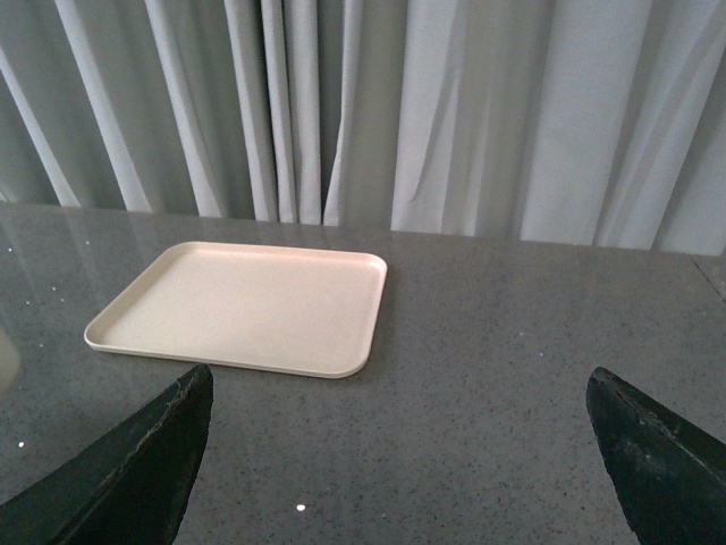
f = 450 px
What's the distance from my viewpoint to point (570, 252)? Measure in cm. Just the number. 63.2
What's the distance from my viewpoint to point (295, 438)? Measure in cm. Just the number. 37.3
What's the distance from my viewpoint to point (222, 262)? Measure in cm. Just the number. 61.3
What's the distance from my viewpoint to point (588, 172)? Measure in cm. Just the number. 57.4
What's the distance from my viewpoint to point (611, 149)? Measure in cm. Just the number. 54.8
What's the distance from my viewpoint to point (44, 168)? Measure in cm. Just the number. 75.1
